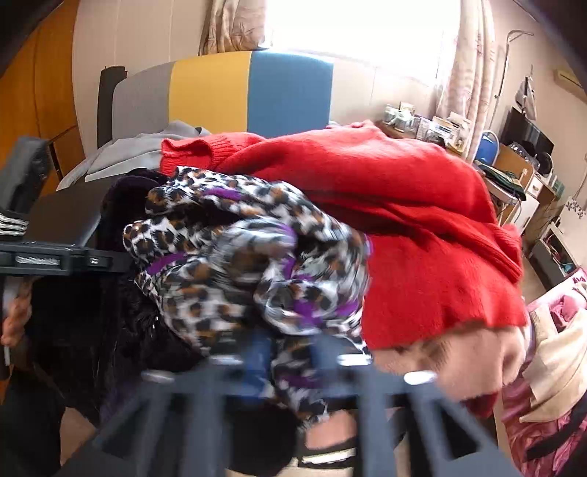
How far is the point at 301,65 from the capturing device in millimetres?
781

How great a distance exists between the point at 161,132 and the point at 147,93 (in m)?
0.256

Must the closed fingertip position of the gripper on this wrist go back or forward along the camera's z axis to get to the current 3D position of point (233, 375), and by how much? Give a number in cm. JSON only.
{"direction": "back", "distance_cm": 6.2}

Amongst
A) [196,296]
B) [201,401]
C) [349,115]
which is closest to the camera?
[201,401]

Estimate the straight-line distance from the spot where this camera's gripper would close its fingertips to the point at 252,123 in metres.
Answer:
1.038

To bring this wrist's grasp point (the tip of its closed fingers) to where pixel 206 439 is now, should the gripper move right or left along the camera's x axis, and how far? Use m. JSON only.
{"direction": "left", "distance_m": 0.021}

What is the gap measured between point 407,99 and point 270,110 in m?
0.949

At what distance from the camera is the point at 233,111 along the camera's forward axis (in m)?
0.869

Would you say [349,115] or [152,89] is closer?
[152,89]

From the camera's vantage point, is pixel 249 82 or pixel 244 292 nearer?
pixel 244 292

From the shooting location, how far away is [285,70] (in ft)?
2.578

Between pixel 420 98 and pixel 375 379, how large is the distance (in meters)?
1.703

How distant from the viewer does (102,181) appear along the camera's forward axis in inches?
19.47

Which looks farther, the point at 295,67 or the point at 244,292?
the point at 295,67

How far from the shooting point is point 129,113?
0.786 m

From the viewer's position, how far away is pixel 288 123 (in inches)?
36.66

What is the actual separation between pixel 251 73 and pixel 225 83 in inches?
5.03

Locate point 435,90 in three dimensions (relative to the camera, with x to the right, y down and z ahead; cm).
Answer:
(100.2, -113.3, 97.9)

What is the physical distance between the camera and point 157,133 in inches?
31.80

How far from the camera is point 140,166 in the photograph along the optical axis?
69.2cm

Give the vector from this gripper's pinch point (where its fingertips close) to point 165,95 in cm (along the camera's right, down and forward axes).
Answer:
(-60.5, -82.0, 64.4)

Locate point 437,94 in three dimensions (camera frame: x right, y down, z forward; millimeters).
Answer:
(1008, -1094, 982)

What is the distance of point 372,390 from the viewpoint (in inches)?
2.25

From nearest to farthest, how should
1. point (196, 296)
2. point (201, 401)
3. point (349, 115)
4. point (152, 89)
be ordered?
point (201, 401) < point (196, 296) < point (152, 89) < point (349, 115)

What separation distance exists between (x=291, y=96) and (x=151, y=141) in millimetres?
658

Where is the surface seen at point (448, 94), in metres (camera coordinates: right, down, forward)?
(1.024, -1.037, 0.890)
